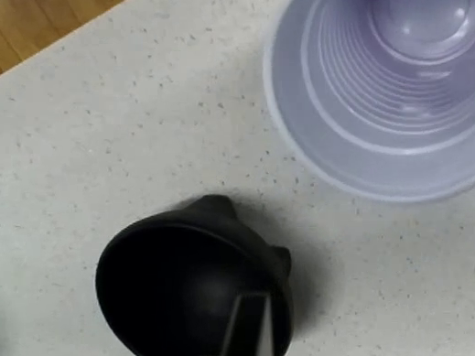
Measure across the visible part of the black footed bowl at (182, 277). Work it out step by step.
Real size ≈ 12.0 cm
Edge pixels: (95, 288), (289, 277)
Size in the image = √((289 − 95)² + (288 − 277)²) = 194 px
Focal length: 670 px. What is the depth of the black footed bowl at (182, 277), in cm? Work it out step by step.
Distance from the camera = focal length × real size ÷ size in the image = 670 × 12.0 ÷ 194 = 41.4 cm
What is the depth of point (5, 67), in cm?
141.5
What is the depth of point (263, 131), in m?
0.391
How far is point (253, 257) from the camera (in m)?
0.366
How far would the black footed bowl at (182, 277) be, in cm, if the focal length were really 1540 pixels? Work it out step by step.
Distance from the camera = focal length × real size ÷ size in the image = 1540 × 12.0 ÷ 194 = 95.3 cm
